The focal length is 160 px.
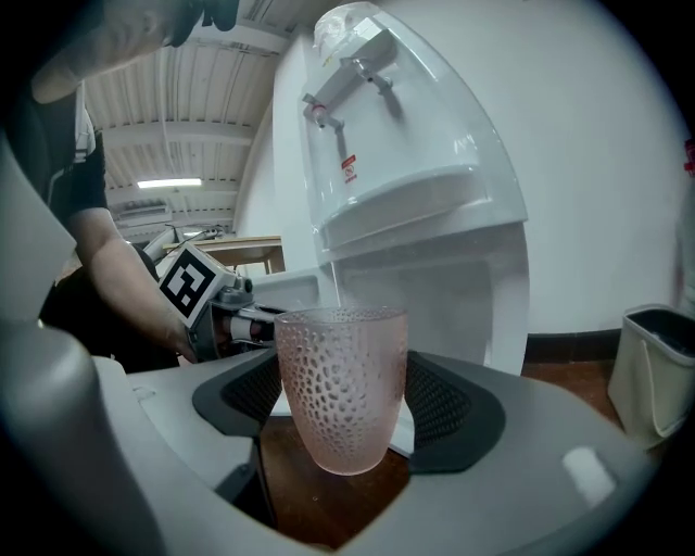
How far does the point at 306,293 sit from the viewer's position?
1.147 feet

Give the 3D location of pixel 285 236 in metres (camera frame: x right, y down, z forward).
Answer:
(-0.356, -0.215, 0.911)

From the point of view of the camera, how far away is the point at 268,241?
1.27 meters

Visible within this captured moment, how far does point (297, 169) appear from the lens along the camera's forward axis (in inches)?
27.99

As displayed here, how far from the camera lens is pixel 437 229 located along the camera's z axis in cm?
14.2

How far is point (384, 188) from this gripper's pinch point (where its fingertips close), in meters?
0.15

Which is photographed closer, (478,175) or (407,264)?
(478,175)

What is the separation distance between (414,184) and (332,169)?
206 millimetres

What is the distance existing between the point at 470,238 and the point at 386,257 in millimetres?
118

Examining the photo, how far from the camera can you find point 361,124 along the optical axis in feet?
0.70

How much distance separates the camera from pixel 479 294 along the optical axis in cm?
27.9

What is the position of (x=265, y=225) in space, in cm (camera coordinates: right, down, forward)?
(-111.0, -65.8, 208.4)

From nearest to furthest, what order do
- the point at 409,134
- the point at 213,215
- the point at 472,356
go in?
the point at 409,134
the point at 472,356
the point at 213,215

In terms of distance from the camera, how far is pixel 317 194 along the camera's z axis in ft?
0.97

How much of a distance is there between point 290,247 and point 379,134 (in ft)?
2.50

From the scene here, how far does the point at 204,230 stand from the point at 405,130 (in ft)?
4.94

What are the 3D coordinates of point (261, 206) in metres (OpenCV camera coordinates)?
(-1.246, -0.971, 2.158)

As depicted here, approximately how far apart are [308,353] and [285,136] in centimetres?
119.8

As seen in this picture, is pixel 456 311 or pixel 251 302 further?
pixel 456 311

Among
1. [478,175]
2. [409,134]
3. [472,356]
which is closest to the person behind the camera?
[478,175]

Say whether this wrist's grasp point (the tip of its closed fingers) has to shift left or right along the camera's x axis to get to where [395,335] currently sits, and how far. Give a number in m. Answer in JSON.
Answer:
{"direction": "right", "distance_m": 0.029}

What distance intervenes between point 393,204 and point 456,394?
15.6cm

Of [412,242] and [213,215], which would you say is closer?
[412,242]

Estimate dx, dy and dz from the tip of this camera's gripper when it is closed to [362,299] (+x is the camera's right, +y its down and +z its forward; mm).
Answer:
(40, 2, 232)

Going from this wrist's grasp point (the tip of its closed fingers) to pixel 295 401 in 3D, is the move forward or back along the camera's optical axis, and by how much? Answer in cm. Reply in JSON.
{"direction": "back", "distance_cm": 4.0}

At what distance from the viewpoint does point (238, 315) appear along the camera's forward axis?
14.4cm

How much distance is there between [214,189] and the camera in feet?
10.22
